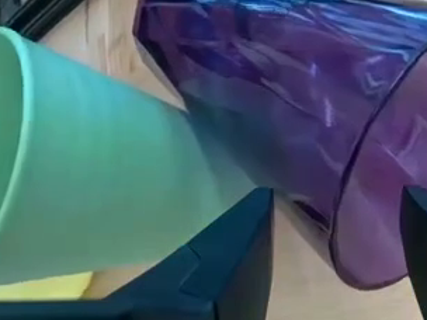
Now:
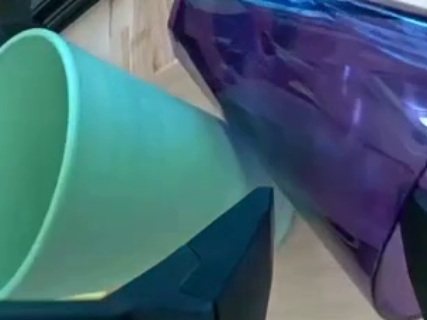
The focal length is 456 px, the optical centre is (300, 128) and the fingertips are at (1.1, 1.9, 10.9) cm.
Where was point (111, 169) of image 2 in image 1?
[69, 162]
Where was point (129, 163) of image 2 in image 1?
[88, 156]
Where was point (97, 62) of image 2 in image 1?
[57, 57]
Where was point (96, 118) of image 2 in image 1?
[51, 111]
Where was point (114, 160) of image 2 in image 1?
[71, 153]
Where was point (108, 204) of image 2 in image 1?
[65, 194]
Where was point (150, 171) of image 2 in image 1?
[109, 162]
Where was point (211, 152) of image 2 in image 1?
[173, 141]
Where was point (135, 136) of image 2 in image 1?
[93, 127]
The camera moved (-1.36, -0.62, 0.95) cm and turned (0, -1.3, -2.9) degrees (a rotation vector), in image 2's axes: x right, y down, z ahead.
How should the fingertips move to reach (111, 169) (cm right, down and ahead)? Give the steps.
Match in image 1: (69, 162)
Lens distortion: small
Corrected for the turn = (69, 162) rotated by (0, 1.3, 2.9) degrees = (80, 150)
Disparity in x = 80 - 111 = -31 px
Pixels from centre = 80 - 300 = -220 px
Depth = (focal length × move right - pixels from centre × move ahead) / disparity = (456 × (-1.36) - (-220) × 0.95) / (-31) = (-620.16 - (-209)) / (-31) = -411.16 / (-31) = 13.3 cm
Right of the camera = (x - centre x) × depth / focal length = (111 - 300) × 13.3 / 456 = -5.5 cm
Down from the camera = (y - centre y) × depth / focal length = (169 - 128) × 13.3 / 456 = 1.2 cm
Offset = (right, down, depth) - fingertips = (-5.5, 1.2, 13.3) - (1.1, 1.9, 10.9) = (-6.6, -0.7, 2.4) cm
Between the fingers? no
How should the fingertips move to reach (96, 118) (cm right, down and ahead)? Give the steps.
Match in image 1: (51, 111)
Lens distortion: small
Corrected for the turn = (51, 111) rotated by (0, 1.3, 2.9) degrees = (65, 99)
Disparity in x = 65 - 96 = -31 px
Pixels from centre = 65 - 300 = -235 px
Depth = (focal length × move right - pixels from centre × move ahead) / disparity = (456 × (-1.36) - (-235) × 0.95) / (-31) = (-620.16 - (-223.25)) / (-31) = -396.91 / (-31) = 12.8 cm
Right of the camera = (x - centre x) × depth / focal length = (96 - 300) × 12.8 / 456 = -5.7 cm
Down from the camera = (y - centre y) × depth / focal length = (118 - 128) × 12.8 / 456 = -0.3 cm
Offset = (right, down, depth) - fingertips = (-5.7, -0.3, 12.8) - (1.1, 1.9, 10.9) = (-6.8, -2.2, 1.9) cm
Between the fingers? no
